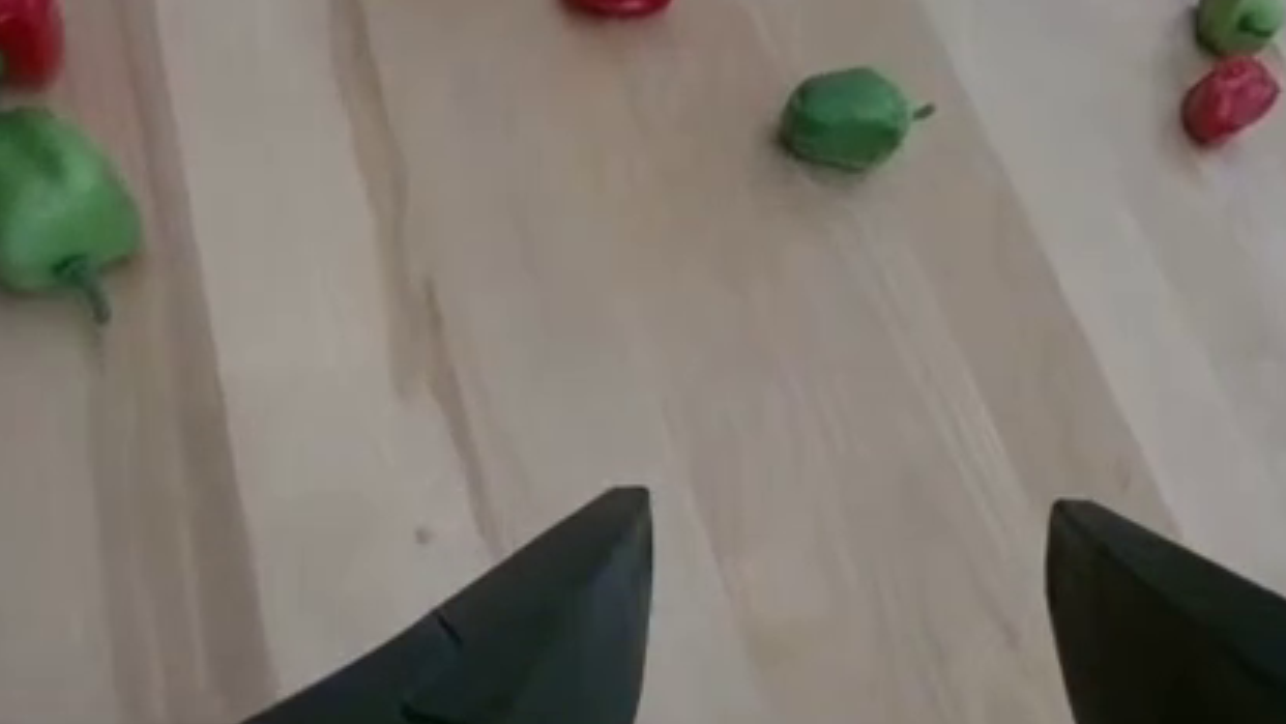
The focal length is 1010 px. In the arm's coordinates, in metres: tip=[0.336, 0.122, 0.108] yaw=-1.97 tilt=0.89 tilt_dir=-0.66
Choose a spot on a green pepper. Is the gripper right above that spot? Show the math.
Green pepper: pixel (48, 212)
Spot straight below the gripper: (633, 711)
Offset right in the picture ≈ -0.124 m
Offset up in the picture ≈ 0.078 m
Picture right, in the arm's axes = (cos(yaw), sin(yaw)) = (cos(-1.97), sin(-1.97)) = (-0.389, -0.921)
Picture up, in the arm's axes = (-sin(yaw), cos(yaw)) = (0.921, -0.389)
Move = offset right × picture right + offset up × picture up = -0.124 × (-0.389, -0.921) + 0.078 × (0.921, -0.389) = (0.120, 0.084) m
Target = tip + move = (0.336, 0.122) + (0.120, 0.084) = (0.456, 0.206) m
Distance to move = √(0.120² + 0.084²) = 0.146 m
Lined up (within 0.02 m)? 0.146 ≥ 0.02, so no
